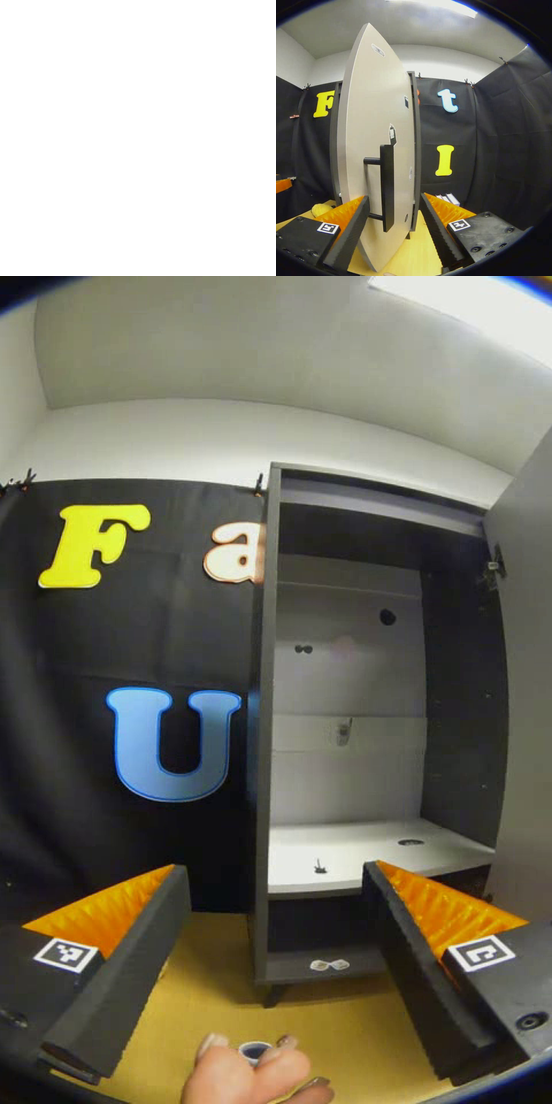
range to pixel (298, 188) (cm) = 74.1
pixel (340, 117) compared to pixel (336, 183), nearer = pixel (340, 117)
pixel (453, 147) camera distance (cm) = 109.4
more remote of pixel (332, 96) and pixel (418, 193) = pixel (332, 96)
